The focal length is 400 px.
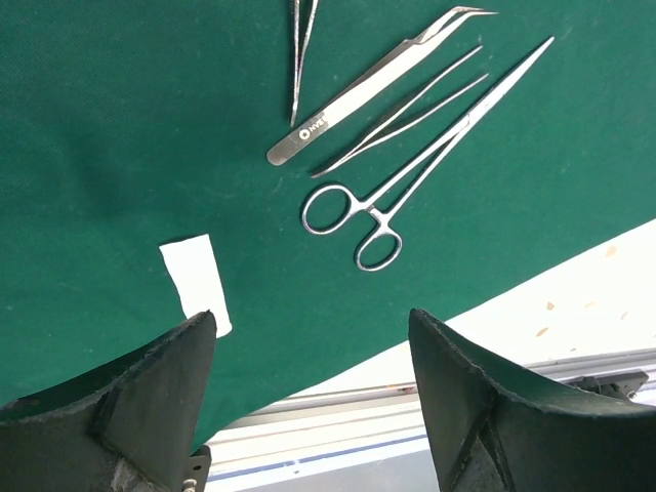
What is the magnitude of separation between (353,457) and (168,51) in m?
0.384

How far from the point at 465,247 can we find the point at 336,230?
10.2cm

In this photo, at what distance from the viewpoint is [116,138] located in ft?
0.517

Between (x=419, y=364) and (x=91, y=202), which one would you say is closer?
(x=419, y=364)

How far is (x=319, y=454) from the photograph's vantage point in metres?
0.369

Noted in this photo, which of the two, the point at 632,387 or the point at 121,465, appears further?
the point at 632,387

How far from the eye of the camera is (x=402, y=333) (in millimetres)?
304

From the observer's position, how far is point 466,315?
32.6cm

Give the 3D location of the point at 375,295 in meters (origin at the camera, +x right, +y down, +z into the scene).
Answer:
(0.027, 0.031, 0.268)

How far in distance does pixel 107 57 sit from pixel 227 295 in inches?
4.98

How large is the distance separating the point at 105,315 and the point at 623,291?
0.462 metres

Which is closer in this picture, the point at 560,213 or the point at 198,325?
the point at 198,325

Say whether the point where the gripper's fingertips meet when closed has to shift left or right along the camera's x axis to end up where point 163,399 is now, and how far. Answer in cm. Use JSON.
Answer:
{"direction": "left", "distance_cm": 3.5}

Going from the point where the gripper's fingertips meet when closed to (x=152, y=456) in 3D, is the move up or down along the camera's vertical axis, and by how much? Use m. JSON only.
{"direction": "down", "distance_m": 0.024}

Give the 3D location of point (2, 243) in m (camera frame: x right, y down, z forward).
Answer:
(-0.138, -0.002, 0.165)

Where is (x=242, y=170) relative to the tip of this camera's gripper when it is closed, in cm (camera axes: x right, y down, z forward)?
(-3.4, -6.1, 3.6)

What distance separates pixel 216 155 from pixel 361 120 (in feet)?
0.228

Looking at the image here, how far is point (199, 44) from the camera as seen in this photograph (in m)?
0.149

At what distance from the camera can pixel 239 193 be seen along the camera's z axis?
0.624ft

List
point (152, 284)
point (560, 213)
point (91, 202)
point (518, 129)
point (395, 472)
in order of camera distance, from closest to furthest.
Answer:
1. point (91, 202)
2. point (152, 284)
3. point (518, 129)
4. point (560, 213)
5. point (395, 472)

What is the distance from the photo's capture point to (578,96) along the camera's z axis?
0.232 metres

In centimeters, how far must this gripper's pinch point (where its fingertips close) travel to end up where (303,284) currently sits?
9.1

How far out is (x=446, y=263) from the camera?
0.906 ft

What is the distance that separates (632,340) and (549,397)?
547mm

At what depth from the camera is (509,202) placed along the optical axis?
0.861 ft

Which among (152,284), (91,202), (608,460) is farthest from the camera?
(152,284)

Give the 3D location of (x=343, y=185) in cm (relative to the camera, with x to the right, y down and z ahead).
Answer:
(0.5, -3.4, 20.9)
